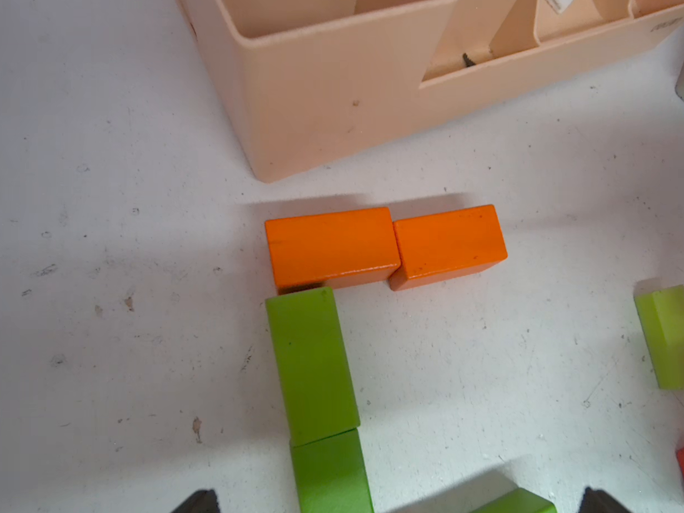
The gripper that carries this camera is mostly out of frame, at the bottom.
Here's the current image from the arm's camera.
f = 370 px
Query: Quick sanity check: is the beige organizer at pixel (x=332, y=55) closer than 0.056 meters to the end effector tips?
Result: no
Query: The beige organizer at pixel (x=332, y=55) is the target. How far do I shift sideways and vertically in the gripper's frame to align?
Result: left by 0.021 meters / up by 0.101 meters
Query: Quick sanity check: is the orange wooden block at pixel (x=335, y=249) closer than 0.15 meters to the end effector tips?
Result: yes
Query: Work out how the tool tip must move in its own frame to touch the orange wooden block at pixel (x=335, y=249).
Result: left by 0.027 meters / up by 0.031 meters / forward by 0.099 meters
